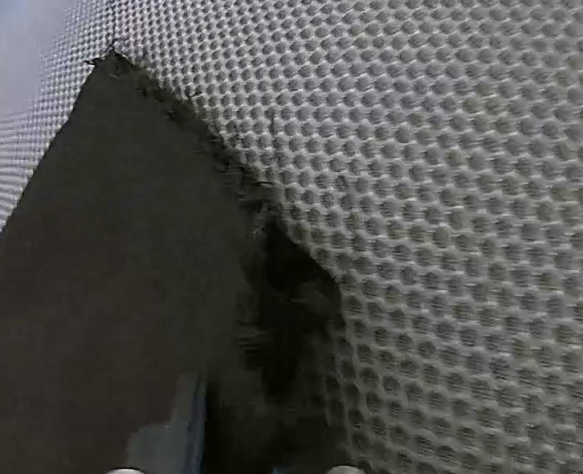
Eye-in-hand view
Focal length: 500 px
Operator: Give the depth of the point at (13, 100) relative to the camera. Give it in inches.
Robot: 11.5 in
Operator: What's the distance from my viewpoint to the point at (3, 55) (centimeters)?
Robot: 33.1 cm
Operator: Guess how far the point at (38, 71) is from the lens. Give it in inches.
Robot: 11.2 in
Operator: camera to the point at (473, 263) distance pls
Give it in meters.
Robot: 0.115 m
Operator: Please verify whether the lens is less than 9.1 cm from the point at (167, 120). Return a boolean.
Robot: false
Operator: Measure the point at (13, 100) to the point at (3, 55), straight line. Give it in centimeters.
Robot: 7.7 cm
